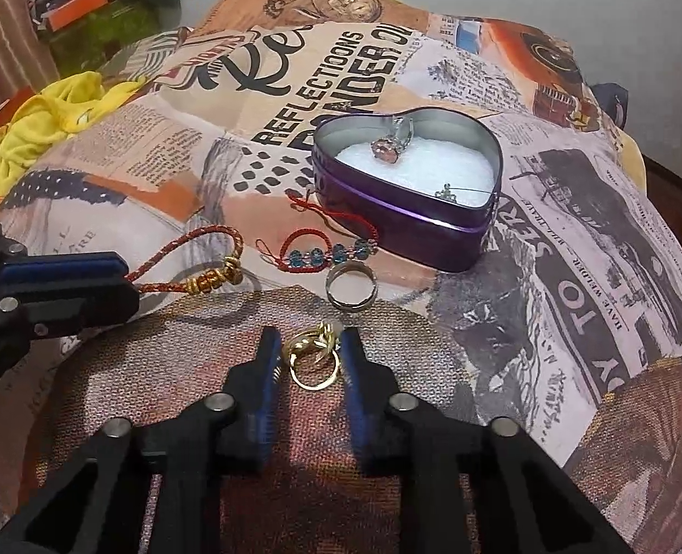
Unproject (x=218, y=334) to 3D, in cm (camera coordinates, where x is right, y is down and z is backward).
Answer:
(-4.8, 2.4, -12.6)

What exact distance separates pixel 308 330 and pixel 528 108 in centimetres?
33.1

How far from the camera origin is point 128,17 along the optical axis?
96.0 cm

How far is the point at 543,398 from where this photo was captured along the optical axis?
108 mm

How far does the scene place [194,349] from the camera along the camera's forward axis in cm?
12.0

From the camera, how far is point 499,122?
22.6cm

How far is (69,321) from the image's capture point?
0.262ft

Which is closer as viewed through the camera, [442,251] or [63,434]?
[63,434]

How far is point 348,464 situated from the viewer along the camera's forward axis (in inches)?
3.90

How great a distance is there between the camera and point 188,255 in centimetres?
14.0

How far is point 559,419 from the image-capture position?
10.2 centimetres

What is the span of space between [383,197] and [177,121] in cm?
16.4

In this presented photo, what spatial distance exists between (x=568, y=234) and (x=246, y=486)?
19.8 centimetres

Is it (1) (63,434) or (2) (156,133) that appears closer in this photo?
(1) (63,434)

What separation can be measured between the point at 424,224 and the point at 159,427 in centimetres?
11.6

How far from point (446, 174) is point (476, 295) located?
6.1 centimetres

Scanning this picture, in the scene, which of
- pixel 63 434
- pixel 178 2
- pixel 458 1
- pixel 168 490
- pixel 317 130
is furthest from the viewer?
pixel 178 2

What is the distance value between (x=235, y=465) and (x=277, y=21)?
0.586 m

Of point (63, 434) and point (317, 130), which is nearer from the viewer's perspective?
point (63, 434)

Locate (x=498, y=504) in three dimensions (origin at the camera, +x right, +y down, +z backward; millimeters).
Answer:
(35, 48, -53)

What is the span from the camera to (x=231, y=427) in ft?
0.237

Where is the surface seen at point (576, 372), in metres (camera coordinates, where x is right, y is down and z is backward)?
(0.100, 0.041, -0.111)

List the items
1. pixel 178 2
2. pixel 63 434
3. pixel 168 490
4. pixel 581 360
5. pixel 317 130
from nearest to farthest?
1. pixel 168 490
2. pixel 63 434
3. pixel 581 360
4. pixel 317 130
5. pixel 178 2
